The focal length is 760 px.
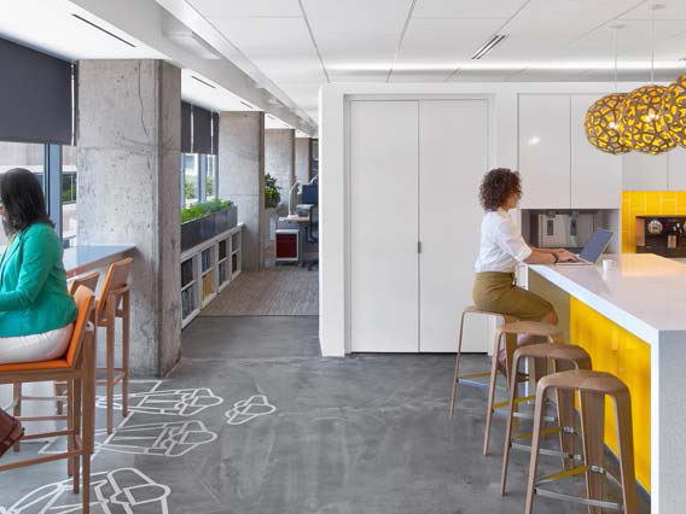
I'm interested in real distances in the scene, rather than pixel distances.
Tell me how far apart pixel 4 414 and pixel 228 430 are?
148 cm

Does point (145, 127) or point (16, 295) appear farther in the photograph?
point (145, 127)

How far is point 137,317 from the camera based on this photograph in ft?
19.7

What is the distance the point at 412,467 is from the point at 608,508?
1075 millimetres

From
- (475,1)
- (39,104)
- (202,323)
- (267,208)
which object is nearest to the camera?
(475,1)

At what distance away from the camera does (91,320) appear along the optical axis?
4.36 meters

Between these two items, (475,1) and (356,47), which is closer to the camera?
(475,1)

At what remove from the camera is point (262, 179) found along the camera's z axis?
12.3 m

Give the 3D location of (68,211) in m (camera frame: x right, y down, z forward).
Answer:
(-2.30, -0.38, 6.27)

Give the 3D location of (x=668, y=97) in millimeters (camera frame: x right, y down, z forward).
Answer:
(1642, -811, 3938)

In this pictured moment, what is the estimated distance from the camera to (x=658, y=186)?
22.9ft

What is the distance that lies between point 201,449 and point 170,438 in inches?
11.2

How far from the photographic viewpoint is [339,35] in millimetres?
5363

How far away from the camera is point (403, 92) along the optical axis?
21.0 feet

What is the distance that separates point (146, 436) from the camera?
183 inches

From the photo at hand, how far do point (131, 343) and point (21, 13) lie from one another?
2770 mm

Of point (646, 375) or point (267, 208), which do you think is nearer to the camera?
point (646, 375)

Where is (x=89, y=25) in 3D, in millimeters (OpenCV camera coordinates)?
(-1549, -1416, 4544)

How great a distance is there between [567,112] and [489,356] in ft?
7.11

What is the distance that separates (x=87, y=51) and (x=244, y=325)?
3.55m

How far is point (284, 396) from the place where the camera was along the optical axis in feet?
18.0

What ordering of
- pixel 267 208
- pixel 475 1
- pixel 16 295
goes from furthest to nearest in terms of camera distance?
pixel 267 208
pixel 475 1
pixel 16 295

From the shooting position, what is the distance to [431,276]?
6.62 m
